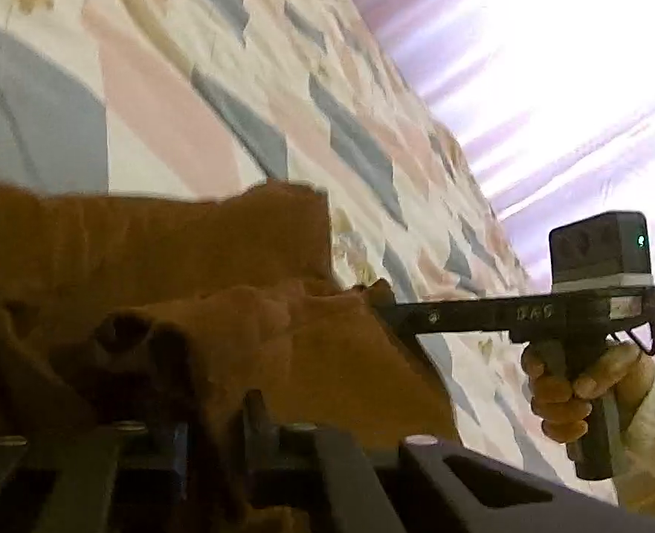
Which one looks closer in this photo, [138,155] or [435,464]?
[435,464]

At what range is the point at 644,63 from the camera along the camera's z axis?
5.286 feet

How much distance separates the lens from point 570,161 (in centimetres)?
177.5

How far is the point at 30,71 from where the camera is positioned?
23.3 cm

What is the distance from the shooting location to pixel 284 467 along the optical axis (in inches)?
3.63

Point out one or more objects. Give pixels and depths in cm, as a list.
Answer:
- brown garment [157,268]: 17.5 cm

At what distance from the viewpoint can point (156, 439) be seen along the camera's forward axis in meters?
0.096

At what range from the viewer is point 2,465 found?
2.85 inches

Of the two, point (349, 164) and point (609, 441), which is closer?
point (609, 441)

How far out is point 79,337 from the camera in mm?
151

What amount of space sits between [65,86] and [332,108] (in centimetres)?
46.1

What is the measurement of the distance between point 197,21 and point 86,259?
404mm

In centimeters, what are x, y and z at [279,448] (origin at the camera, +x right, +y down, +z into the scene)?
(-0.8, 3.4, 9.9)

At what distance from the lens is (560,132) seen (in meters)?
1.772

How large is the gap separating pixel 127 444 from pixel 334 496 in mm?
40

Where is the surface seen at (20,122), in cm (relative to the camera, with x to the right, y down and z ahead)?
(-13.2, -6.5, 21.0)

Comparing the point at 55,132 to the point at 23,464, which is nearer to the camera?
the point at 23,464

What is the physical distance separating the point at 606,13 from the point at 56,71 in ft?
6.377
